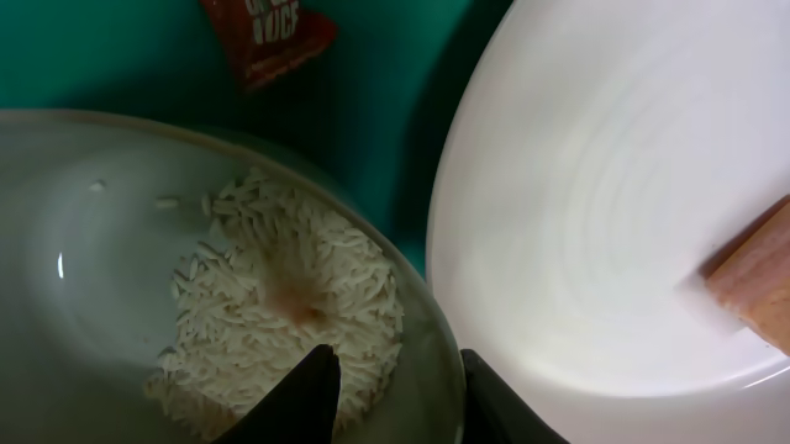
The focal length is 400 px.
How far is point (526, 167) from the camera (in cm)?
10.4
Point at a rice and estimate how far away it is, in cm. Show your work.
Location: (298, 252)
Endpoints: (172, 281), (393, 367)
Span in pixels = sqrt((393 - 172)**2 + (367 - 281)**2) = 237 px
Actual span ~ 6.3 cm
Depth = focal length * actual span / span in pixels = 400 * 6.3 / 237 = 10.6 cm
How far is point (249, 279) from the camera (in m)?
0.10
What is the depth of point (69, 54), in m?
0.09
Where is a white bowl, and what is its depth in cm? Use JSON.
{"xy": [91, 246], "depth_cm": 10.2}
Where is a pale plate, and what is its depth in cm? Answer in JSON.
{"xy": [615, 160], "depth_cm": 10.7}
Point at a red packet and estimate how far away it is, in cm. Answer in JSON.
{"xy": [275, 35], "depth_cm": 8.0}
